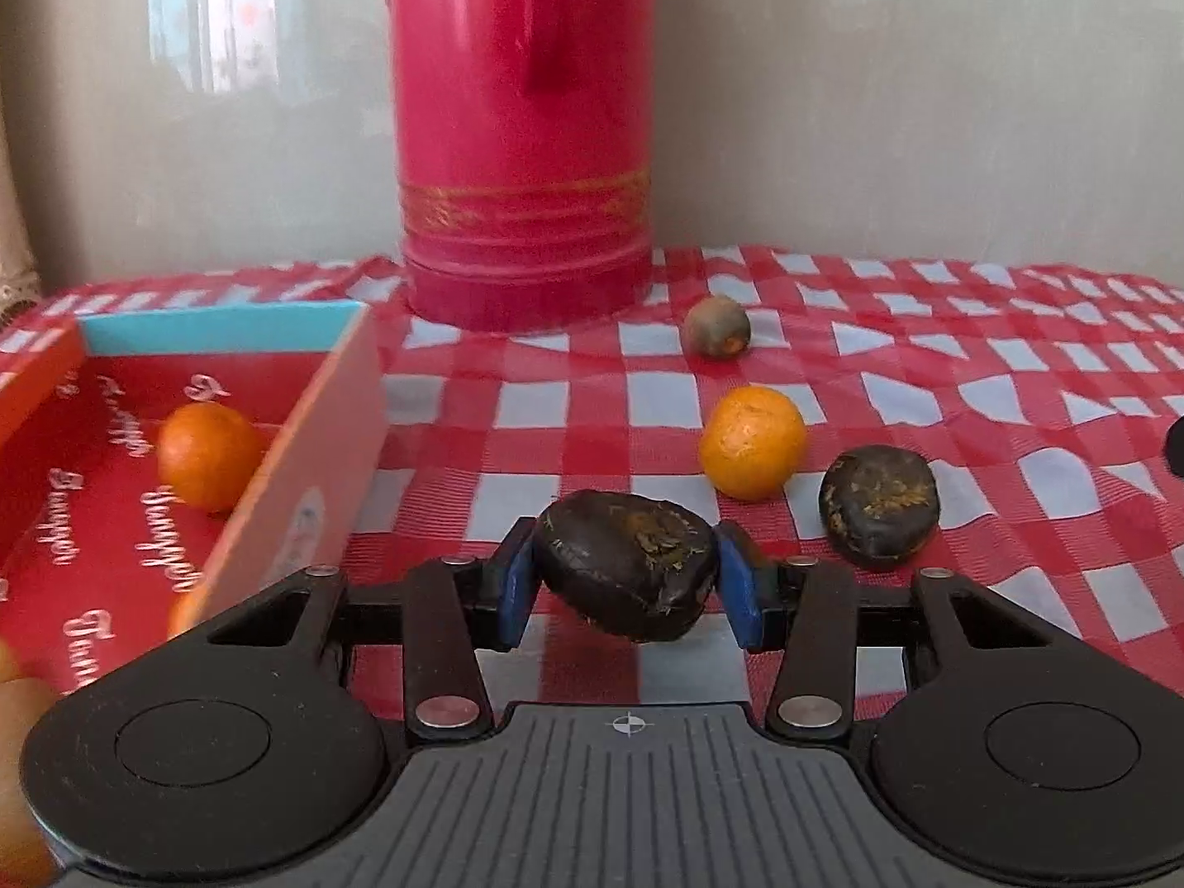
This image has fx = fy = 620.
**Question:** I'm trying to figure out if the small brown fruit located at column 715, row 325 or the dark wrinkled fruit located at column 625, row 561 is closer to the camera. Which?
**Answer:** Should be the dark wrinkled fruit.

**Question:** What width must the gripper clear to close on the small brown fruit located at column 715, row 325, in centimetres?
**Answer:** I'd say 3.3 cm.

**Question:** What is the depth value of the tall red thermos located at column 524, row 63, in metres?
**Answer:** Depth: 0.240 m.

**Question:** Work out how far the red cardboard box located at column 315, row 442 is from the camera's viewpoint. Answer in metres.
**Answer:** Approximately 0.163 m.

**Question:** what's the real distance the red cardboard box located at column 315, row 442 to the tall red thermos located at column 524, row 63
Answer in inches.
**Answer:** Just about 7.1 in.

